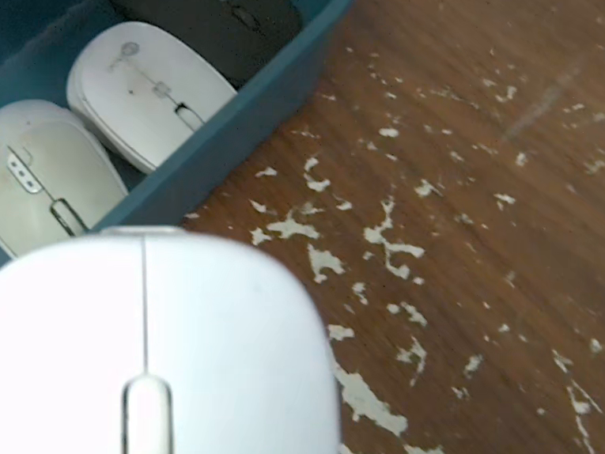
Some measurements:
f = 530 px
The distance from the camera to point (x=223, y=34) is 0.260 meters.
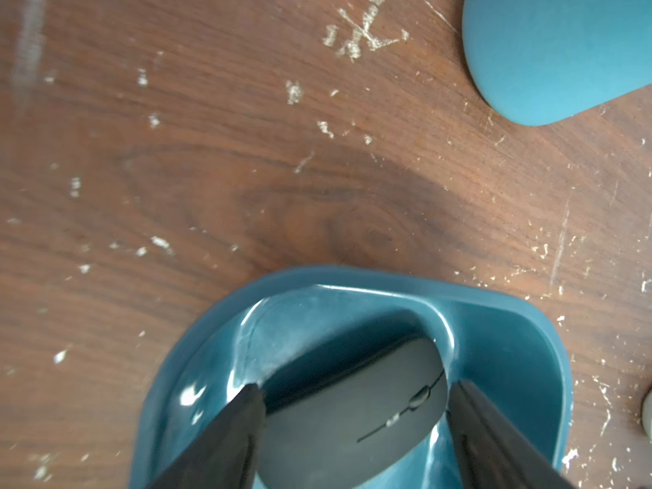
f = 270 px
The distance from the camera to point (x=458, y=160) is 0.161 meters.
